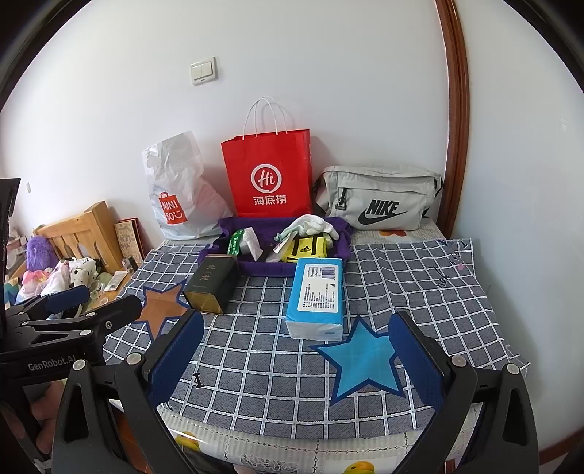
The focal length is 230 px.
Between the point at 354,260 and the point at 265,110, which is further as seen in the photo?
the point at 265,110

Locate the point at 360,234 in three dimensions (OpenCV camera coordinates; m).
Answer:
(0.180, -0.037, 0.614)

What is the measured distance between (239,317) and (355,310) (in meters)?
0.221

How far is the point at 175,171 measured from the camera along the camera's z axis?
51.3 cm

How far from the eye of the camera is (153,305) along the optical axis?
43.7 cm

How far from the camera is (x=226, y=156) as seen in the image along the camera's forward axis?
22.27 inches

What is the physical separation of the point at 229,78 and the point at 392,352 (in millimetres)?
809

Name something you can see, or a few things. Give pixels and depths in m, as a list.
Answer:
- blue tissue pack (318, 296): 0.367 m
- dark tea tin (211, 284): 0.401 m
- purple fabric tray (268, 268): 0.485 m
- green packet (235, 242): 0.573 m

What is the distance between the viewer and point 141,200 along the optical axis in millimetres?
784

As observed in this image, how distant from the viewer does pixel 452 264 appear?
470 mm

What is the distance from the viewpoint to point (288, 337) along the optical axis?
0.371 meters

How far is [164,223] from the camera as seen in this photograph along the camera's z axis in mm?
620

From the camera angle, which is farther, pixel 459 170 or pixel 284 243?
pixel 459 170

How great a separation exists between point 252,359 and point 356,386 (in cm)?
17.0

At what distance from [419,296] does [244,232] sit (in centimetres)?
43.3

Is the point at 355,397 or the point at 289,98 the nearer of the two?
the point at 355,397

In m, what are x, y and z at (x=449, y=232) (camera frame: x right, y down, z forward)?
(0.572, -0.059, 0.699)

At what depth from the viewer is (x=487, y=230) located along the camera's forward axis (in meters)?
0.479
